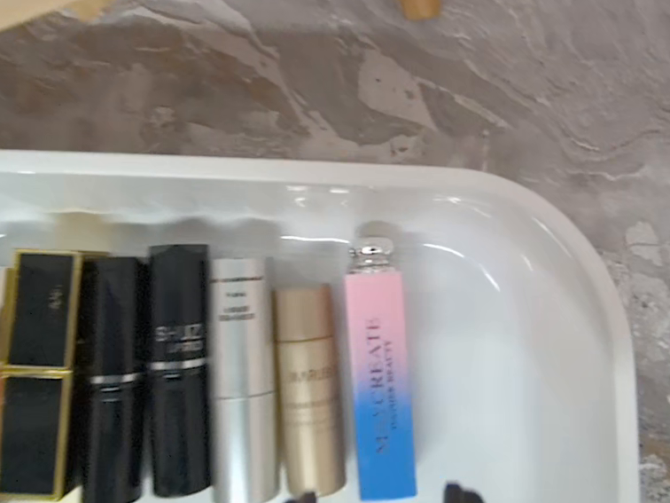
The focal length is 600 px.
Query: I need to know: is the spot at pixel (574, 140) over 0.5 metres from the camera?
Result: no
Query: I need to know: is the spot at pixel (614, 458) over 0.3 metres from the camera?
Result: no
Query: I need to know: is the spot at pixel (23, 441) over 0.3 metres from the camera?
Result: no
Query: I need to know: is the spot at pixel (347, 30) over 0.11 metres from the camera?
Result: yes
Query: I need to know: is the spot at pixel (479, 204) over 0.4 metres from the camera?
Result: no
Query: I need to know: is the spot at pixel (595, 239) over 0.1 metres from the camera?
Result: yes
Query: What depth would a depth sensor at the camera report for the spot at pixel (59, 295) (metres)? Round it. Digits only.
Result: 0.21
